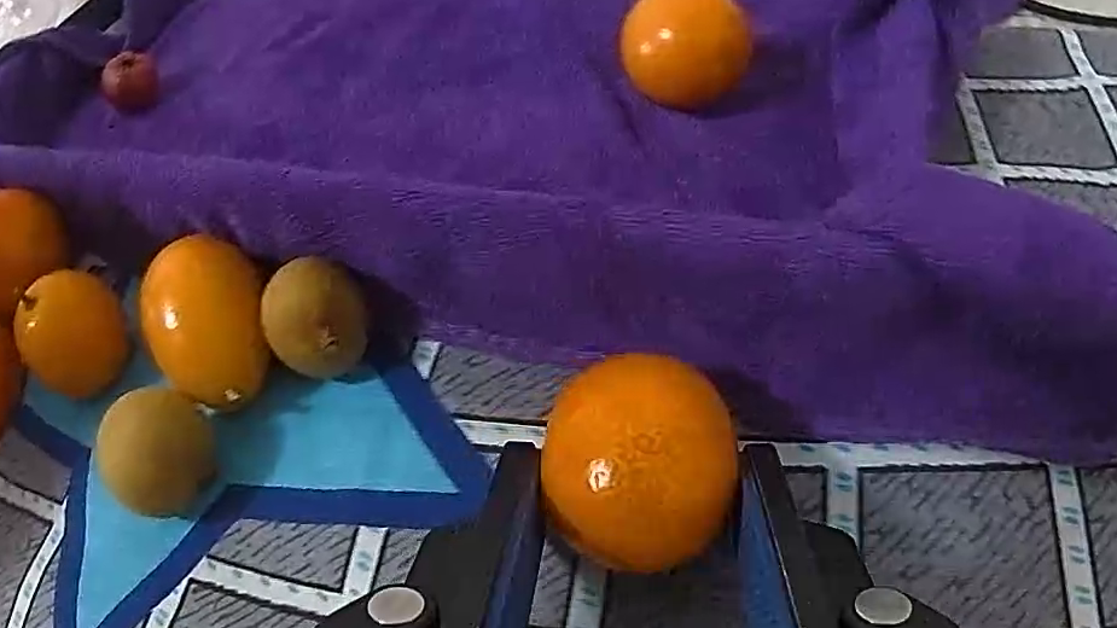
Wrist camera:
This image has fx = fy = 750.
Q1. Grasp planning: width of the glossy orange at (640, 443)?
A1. 2.9 centimeters

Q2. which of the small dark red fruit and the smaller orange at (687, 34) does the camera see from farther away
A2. the small dark red fruit

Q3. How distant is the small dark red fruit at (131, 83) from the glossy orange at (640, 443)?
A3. 23.9 centimeters

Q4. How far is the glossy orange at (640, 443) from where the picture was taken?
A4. 10.5 centimeters

